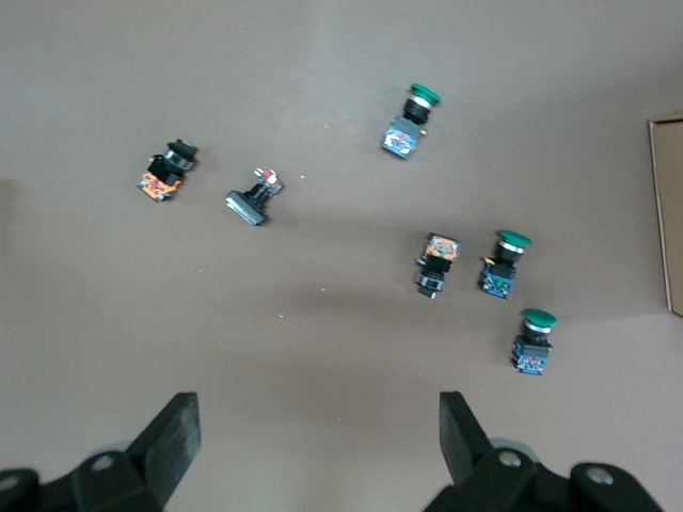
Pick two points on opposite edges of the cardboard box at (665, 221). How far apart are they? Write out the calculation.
True size ≈ 19.8 cm
Opposite edges: (665, 118), (665, 282)
Size in pixels = 282 - 118 = 164 px
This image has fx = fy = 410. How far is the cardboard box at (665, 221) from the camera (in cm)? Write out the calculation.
Depth = focal length · true size / size in pixels = 410 · 19.8 / 164 = 49.5 cm
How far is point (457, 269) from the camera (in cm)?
52.4
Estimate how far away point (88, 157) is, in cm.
51.2
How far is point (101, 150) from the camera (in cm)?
51.0
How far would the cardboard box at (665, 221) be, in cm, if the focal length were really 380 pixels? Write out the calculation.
Depth = focal length · true size / size in pixels = 380 · 19.8 / 164 = 45.9 cm
